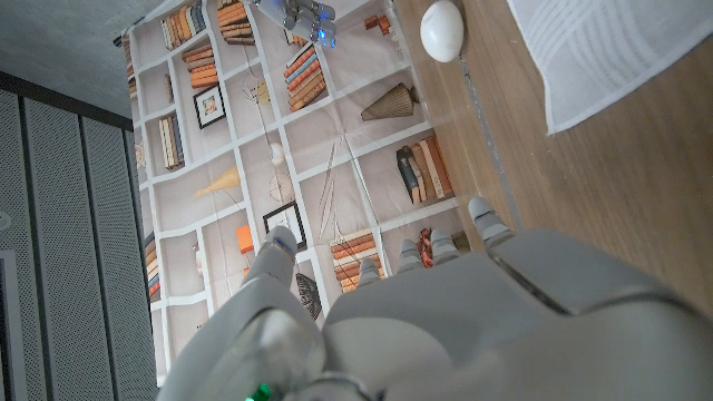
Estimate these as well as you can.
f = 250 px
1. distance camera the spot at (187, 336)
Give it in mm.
About 642 mm.
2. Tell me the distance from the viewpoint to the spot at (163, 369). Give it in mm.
About 649 mm.
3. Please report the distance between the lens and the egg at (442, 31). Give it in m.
About 0.266 m.
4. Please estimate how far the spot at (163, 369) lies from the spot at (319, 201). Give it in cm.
About 58.0 cm.
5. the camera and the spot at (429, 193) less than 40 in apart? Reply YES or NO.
YES.
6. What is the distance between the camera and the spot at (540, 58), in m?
About 0.166 m.
